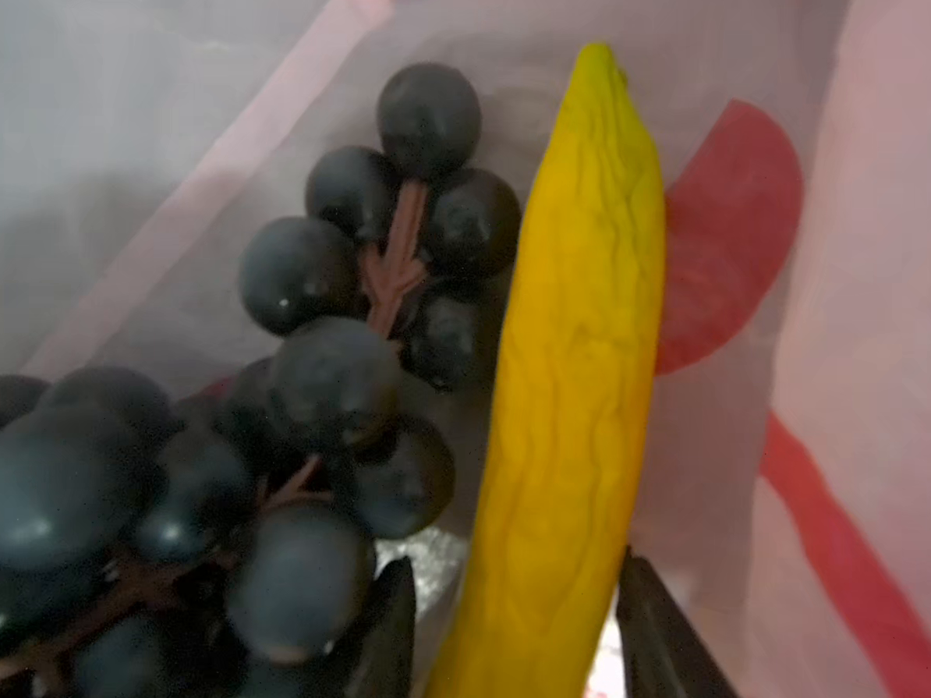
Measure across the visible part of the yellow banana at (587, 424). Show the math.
Actual size: about 2.3 cm
Endpoints: (493, 404), (645, 437)
Size in pixels = sqrt((645 - 493)^2 + (437 - 404)^2) = 156 px
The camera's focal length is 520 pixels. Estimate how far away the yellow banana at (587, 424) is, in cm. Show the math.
Distance = focal length * actual size / size in pixels = 520 * 2.3 / 156 = 7.7 cm
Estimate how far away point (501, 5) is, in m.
0.100
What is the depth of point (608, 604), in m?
0.080
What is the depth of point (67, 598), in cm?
7.2
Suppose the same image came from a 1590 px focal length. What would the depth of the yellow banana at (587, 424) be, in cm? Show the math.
Distance = focal length * actual size / size in pixels = 1590 * 2.3 / 156 = 23.4 cm
